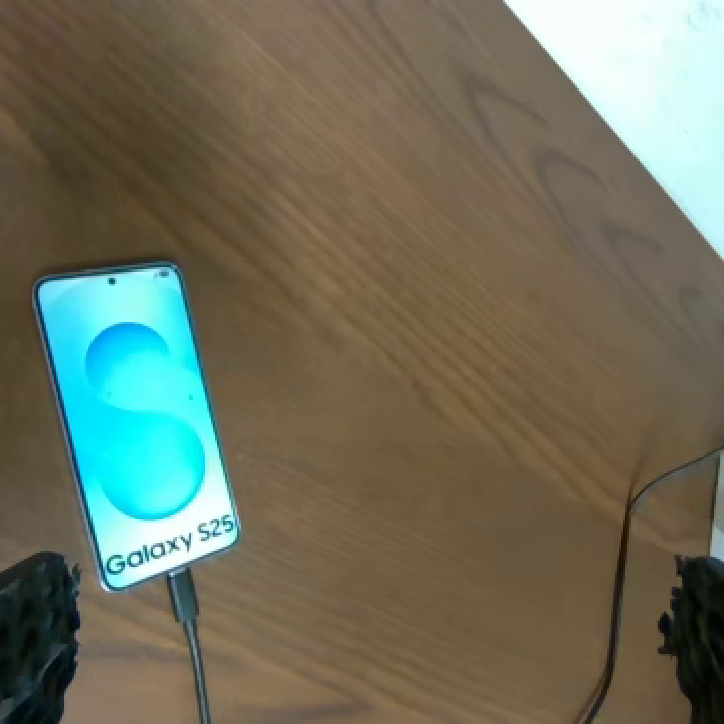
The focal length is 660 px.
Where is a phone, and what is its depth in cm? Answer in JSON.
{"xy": [157, 501], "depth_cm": 30.9}
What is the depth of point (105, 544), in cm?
29.3
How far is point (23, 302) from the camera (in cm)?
28.9
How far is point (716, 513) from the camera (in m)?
0.65
